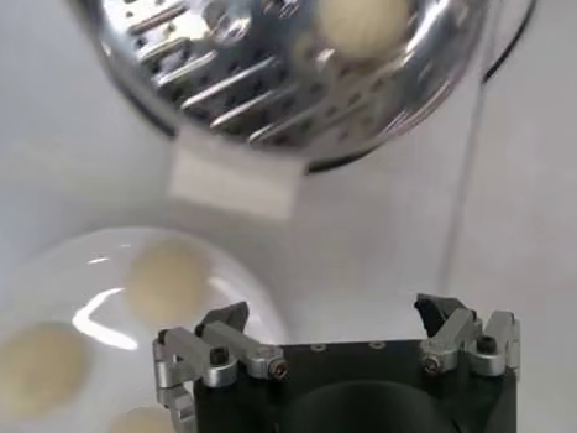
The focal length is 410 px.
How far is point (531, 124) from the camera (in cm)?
50.5
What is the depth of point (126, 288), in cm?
40.2
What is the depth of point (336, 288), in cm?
44.3
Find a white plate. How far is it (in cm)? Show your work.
Pixel: (66, 288)
Edge pixels: (55, 249), (135, 407)
Span in the image = sqrt((135 - 55)^2 + (407 - 249)^2) = 177 px
Physical span ≈ 17.1 cm
Distance from the camera = focal length * physical span / span in the image = 410 * 17.1 / 177 = 39.6 cm
